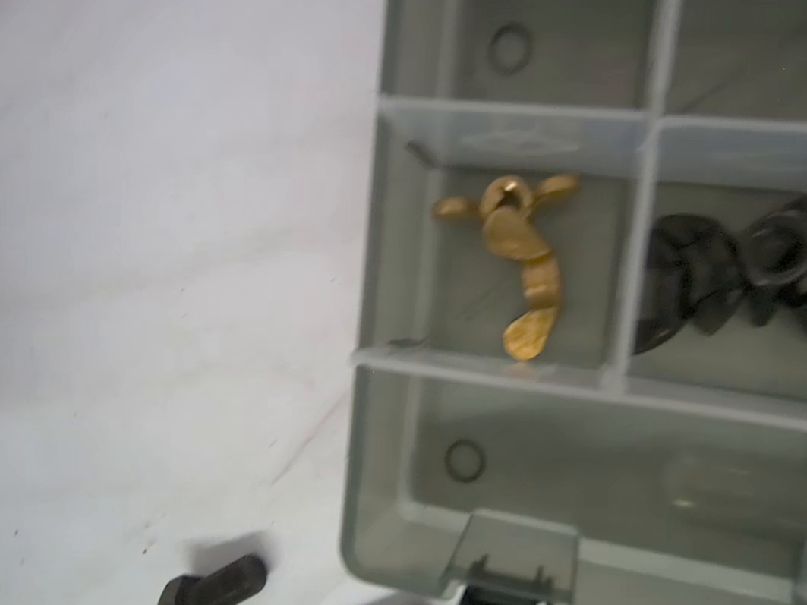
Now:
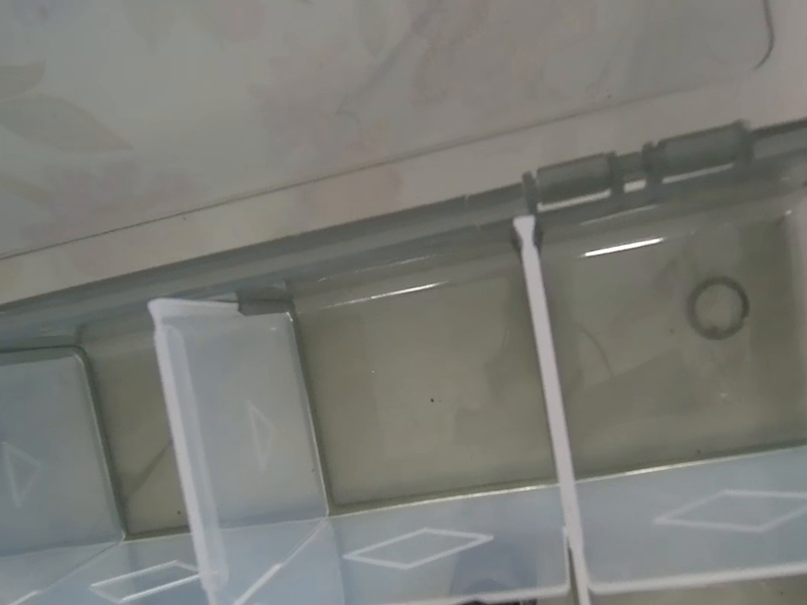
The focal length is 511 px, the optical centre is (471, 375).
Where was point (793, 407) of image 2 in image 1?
out of view
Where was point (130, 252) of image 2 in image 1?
out of view
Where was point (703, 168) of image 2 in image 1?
out of view
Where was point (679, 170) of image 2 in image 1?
out of view
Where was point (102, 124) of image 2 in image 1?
out of view
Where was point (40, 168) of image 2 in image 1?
out of view
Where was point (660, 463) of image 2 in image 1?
out of view
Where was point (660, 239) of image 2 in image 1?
out of view
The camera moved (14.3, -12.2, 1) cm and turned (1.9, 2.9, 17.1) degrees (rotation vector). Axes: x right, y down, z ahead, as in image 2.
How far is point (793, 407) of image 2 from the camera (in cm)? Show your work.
Match in image 1: out of view, so can't triangulate
Estimated depth ≈ 13.7 cm
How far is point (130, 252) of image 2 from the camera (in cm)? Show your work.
Match in image 1: out of view, so can't triangulate
Estimated depth ≈ 15.8 cm
